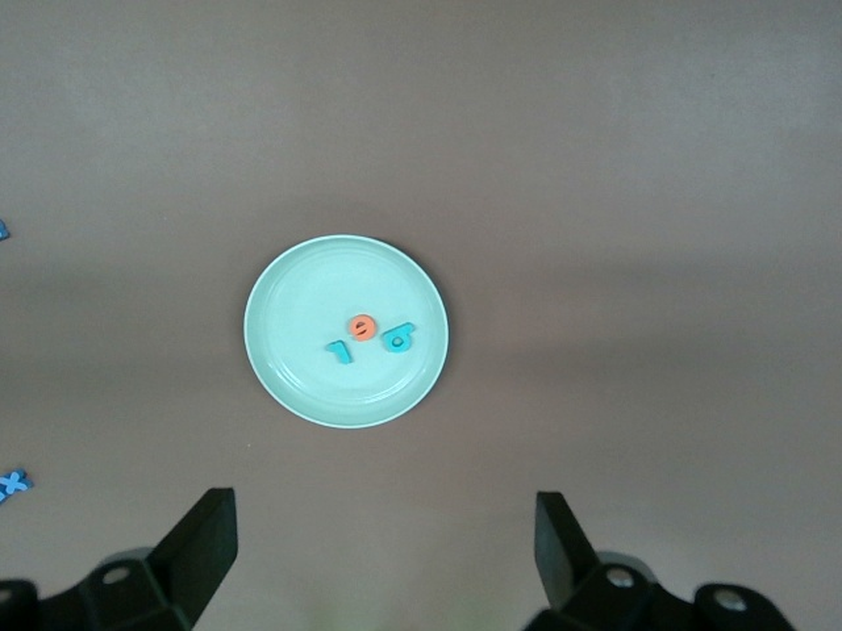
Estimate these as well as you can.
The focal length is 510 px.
Operator: So how far away from us is the blue plate @ (346, 327) in this picture?
A: 51.7 centimetres
B: 33.8 centimetres
Robot: A
Operator: What's the minimum gripper opening that fits around the blue plate @ (346, 327)?
A: 29.2 centimetres
B: 63.6 centimetres
C: 43.1 centimetres
D: 19.8 centimetres
Robot: D
